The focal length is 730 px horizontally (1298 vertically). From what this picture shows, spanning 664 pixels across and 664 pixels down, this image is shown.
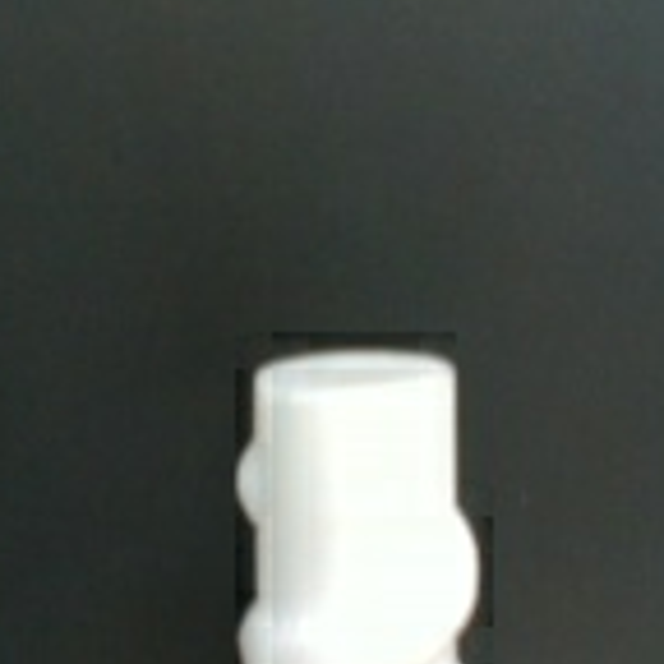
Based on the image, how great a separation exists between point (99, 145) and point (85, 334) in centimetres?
1.5

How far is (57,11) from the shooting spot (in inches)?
3.97

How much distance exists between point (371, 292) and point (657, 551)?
5.2 cm

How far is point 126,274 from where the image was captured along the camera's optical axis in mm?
104

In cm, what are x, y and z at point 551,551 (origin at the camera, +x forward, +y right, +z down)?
(11.5, 3.5, 1.9)

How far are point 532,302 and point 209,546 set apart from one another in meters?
0.053

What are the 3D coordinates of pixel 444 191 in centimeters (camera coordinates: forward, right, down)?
(11.0, 1.7, -1.2)

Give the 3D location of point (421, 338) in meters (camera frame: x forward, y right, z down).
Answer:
(0.110, 0.014, 0.001)

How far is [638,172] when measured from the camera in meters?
0.114

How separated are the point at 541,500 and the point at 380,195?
0.122 ft

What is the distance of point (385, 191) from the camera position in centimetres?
10.8

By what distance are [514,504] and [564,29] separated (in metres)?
0.041

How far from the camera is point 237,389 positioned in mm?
107

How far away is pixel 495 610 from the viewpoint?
0.114m

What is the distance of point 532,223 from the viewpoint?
11.2 cm

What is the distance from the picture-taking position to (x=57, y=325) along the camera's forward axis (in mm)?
103

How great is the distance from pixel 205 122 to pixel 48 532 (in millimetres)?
40

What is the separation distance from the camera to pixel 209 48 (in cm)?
10.4
